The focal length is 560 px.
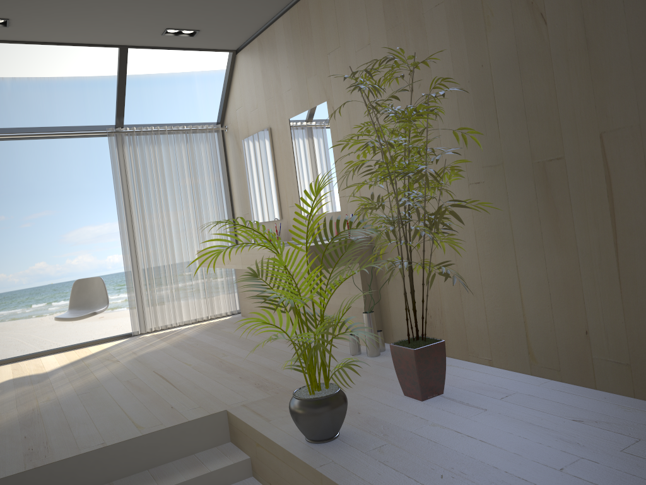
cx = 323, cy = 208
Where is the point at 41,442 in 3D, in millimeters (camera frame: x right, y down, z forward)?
(-1441, 1193, 2858)

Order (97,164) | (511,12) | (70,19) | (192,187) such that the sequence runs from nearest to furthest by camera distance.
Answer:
(511,12) → (70,19) → (192,187) → (97,164)

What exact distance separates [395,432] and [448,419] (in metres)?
0.26

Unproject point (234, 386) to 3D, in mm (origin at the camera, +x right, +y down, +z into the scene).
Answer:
(-539, 1083, 3417)

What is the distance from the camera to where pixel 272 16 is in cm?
491

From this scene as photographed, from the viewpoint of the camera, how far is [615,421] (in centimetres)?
223

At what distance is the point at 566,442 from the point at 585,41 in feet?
5.48

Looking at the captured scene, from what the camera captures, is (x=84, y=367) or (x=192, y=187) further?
(x=192, y=187)

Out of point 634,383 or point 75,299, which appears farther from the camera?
point 75,299

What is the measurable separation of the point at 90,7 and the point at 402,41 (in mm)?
2429

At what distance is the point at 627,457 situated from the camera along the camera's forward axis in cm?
193

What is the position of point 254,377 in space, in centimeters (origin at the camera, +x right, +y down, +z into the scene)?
(-43, 107, 354)

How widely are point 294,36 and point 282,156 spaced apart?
3.47 feet

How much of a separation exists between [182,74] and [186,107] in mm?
925

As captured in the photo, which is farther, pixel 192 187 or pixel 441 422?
pixel 192 187

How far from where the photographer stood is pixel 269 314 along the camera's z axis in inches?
90.5

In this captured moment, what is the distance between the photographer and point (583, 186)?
2546mm

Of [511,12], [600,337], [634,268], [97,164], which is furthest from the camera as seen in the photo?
[97,164]

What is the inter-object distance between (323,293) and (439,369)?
0.83 meters

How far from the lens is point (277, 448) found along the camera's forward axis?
2452mm

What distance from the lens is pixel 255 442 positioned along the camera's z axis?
2.67m

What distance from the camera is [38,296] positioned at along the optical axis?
14.3m

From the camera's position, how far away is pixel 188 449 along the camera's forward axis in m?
2.87
